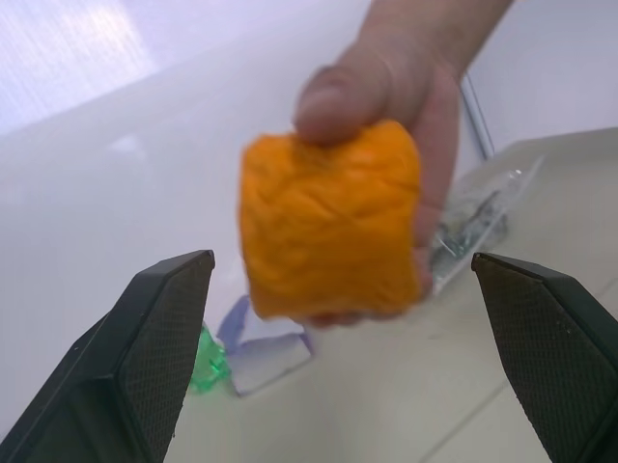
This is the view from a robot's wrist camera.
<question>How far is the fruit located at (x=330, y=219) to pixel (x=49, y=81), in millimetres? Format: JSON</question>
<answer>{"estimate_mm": 644}</answer>
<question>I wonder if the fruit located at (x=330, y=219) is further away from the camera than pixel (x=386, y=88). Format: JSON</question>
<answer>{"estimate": false}</answer>
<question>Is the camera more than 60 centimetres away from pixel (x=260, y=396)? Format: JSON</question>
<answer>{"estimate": false}</answer>
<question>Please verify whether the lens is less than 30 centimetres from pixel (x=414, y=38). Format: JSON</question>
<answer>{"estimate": true}</answer>
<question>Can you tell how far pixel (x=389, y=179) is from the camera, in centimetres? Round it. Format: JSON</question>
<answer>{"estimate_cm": 10}</answer>
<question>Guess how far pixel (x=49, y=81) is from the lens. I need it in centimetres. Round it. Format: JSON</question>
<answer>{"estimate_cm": 56}</answer>
